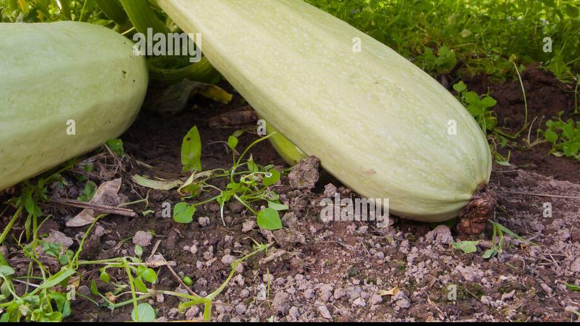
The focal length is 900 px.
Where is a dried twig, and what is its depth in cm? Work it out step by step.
Position in the image: (94, 207)
Edges: (49, 200), (136, 214)
Apparent size = √((136 - 49)² + (214 - 200)²) = 88 px
Real size ≈ 6.8 cm
Depth = focal length × real size / apparent size = 900 × 6.8 / 88 = 69.5 cm
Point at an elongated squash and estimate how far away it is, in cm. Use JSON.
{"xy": [326, 88], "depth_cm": 67.9}
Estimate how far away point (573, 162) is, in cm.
80.4
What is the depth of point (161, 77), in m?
0.905
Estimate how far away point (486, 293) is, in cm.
59.2
